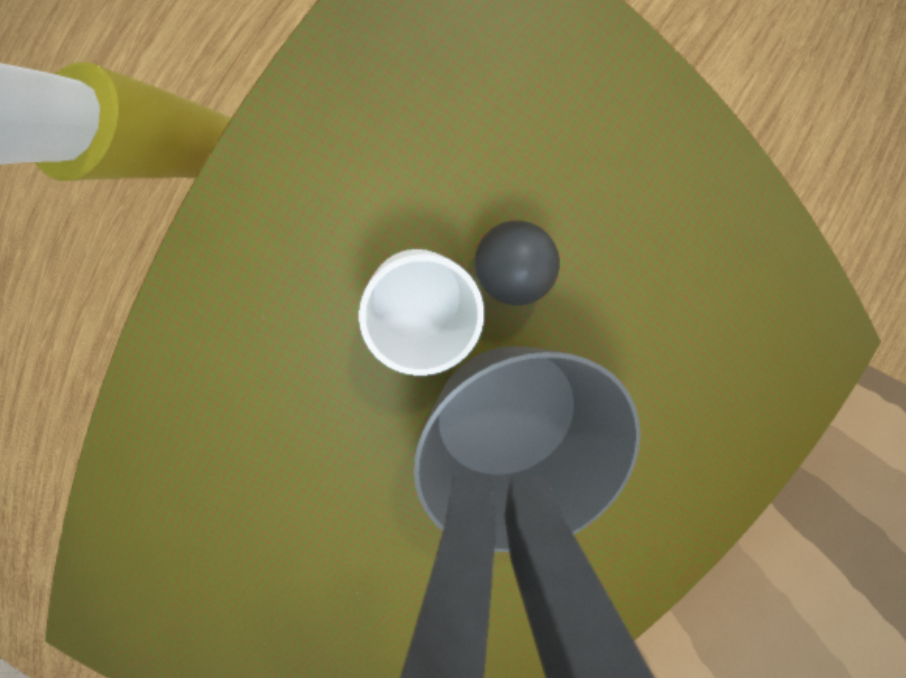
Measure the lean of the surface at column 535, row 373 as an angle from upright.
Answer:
90°.
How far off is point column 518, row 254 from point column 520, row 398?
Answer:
13.1 centimeters.
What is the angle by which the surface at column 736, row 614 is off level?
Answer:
90°.
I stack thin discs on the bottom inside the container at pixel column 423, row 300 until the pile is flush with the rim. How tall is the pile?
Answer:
5.1 centimeters.
